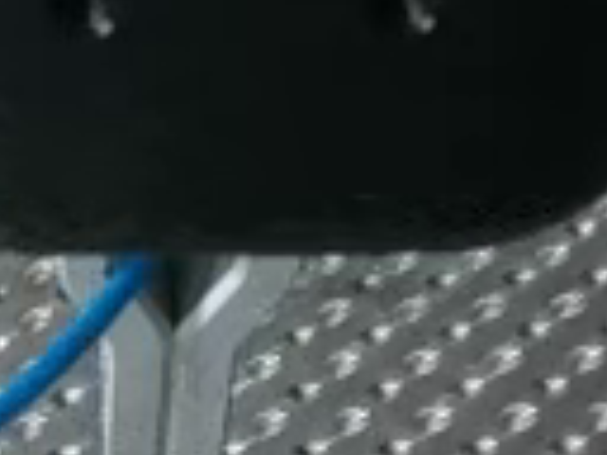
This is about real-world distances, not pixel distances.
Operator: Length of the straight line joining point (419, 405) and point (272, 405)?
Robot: The distance from point (419, 405) to point (272, 405) is 3.6 cm.
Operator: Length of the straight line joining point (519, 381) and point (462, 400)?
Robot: The distance from point (519, 381) to point (462, 400) is 1.6 cm.
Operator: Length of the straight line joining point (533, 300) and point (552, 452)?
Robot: The distance from point (533, 300) to point (552, 452) is 5.4 cm.
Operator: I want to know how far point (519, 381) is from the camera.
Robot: Seen from the camera, point (519, 381) lies at a depth of 37.4 cm.
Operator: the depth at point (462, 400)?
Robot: Seen from the camera, point (462, 400) lies at a depth of 36.8 cm.
